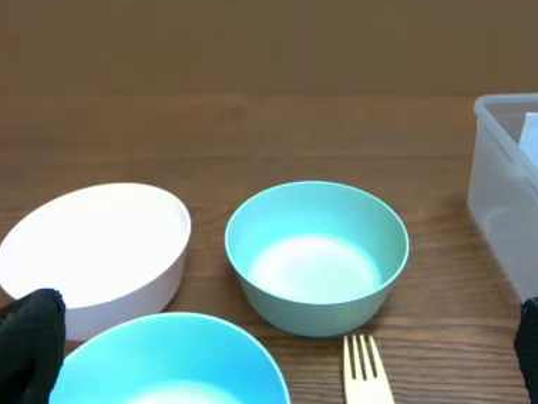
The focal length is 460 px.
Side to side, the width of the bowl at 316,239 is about 116 millimeters.
